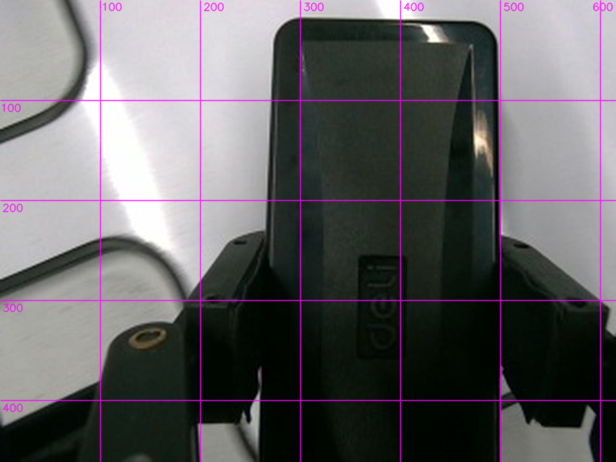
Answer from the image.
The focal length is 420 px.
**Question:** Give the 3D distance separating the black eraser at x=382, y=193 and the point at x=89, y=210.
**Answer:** about 86 mm

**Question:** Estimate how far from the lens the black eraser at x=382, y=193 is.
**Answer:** about 77 mm

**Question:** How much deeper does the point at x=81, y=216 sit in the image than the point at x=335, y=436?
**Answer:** about 47 mm

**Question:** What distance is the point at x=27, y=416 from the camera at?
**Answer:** about 119 mm

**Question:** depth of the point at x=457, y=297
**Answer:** about 74 mm

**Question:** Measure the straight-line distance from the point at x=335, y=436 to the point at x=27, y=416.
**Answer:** about 95 mm

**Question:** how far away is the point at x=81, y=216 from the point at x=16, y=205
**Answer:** about 19 mm

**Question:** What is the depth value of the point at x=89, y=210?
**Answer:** about 120 mm

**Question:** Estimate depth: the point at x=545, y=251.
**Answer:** about 114 mm

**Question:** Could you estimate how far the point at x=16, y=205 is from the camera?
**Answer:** about 120 mm

